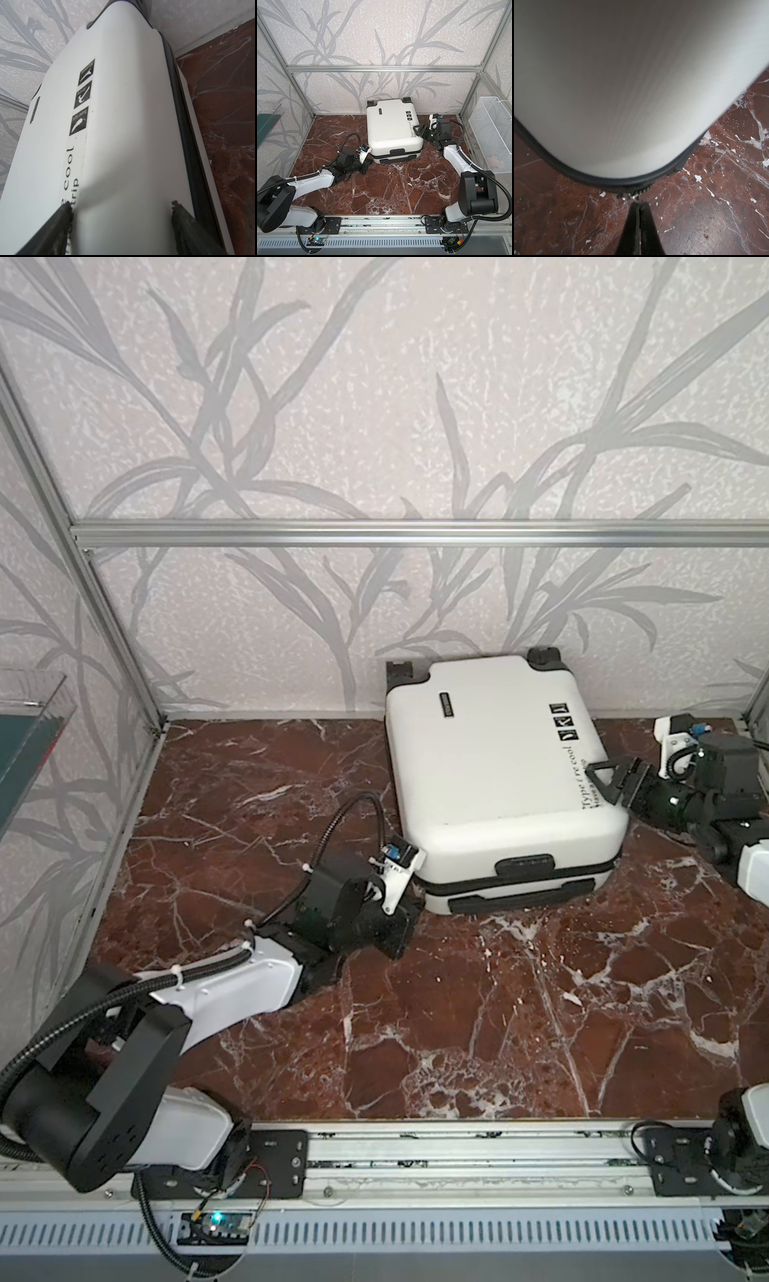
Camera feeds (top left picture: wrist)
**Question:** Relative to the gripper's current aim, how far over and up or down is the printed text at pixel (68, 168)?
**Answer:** 1.6 inches left, then 0.3 inches up

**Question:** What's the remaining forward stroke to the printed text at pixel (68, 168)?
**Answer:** 1.2 inches

